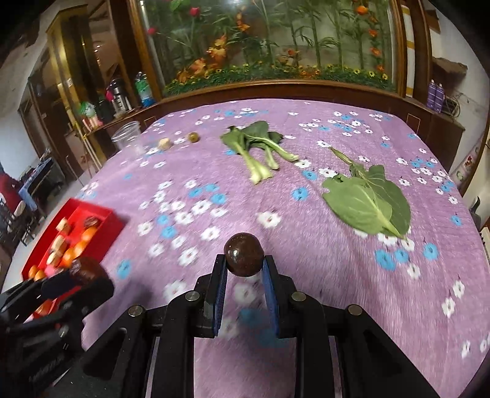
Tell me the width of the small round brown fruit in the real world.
1.0 inches

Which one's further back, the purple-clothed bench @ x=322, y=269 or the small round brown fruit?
the purple-clothed bench

